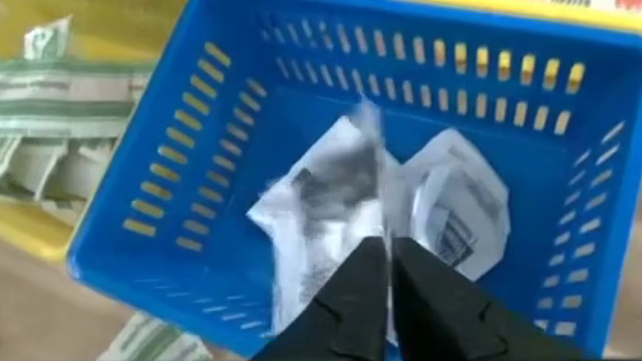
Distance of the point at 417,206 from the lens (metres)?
Approximately 0.173 metres.
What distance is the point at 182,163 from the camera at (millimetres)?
I'd say 188 millimetres.
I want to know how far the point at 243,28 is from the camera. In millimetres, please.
Its depth is about 189 millimetres.
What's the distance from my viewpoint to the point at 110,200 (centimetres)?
Roughly 16.6 centimetres from the viewpoint.
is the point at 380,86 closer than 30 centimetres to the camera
yes
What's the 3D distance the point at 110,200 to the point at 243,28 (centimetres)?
I'd say 8.0 centimetres.
